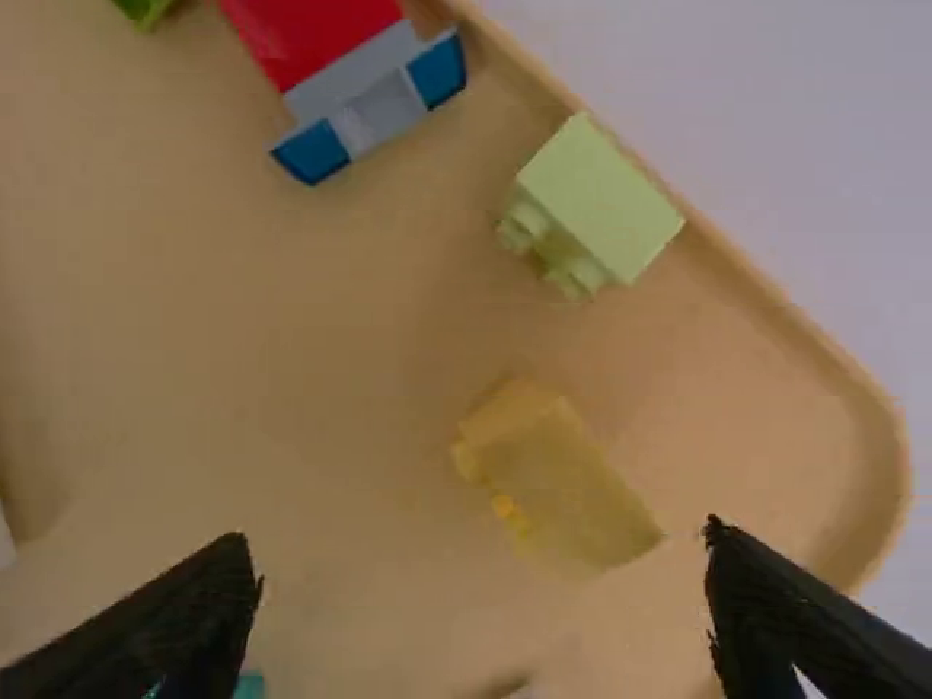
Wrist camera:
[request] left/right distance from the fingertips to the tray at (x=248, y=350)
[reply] 0.057 m to the left
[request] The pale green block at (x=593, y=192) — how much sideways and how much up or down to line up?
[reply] 0.023 m to the right; 0.051 m up
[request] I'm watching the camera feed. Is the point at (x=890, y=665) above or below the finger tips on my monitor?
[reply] below
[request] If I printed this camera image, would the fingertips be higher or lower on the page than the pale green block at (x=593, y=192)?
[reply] lower
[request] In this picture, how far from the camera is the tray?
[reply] 0.140 m
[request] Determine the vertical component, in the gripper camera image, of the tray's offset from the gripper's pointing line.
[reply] 0.012 m up
